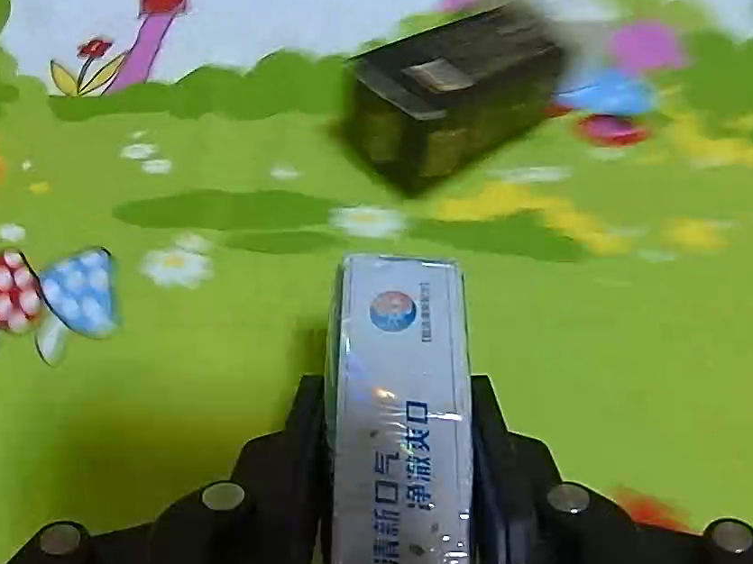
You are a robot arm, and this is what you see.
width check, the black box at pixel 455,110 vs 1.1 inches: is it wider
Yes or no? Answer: yes
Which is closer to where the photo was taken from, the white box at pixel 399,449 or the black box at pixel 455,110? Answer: Closer: the white box
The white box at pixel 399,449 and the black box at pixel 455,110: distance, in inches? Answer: It comes to 4.2 inches.
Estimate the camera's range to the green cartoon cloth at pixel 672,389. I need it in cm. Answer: That's 14.8 centimetres.
